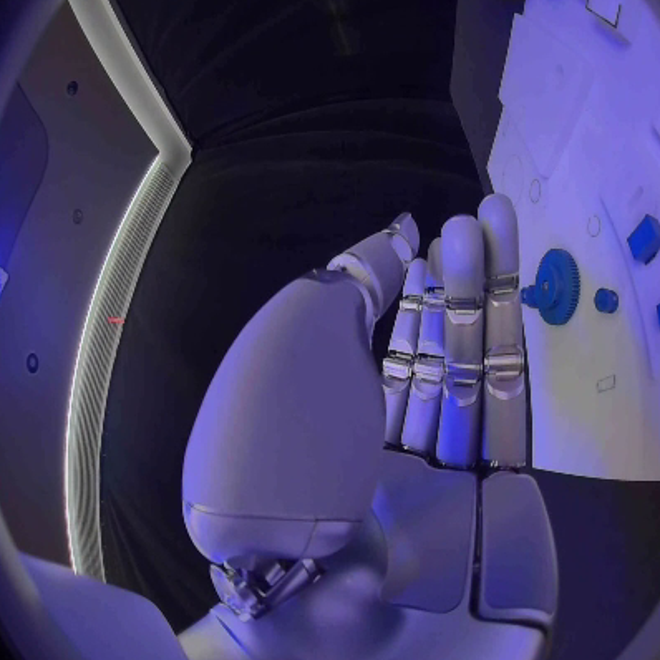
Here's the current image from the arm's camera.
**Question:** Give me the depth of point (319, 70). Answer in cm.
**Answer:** 85.2 cm

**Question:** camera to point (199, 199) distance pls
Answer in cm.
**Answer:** 103.2 cm

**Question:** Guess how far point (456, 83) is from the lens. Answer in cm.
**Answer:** 37.5 cm

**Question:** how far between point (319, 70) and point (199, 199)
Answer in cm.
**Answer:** 82.5 cm

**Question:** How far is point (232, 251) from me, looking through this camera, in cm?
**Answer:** 83.9 cm

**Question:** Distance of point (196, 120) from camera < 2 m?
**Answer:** yes

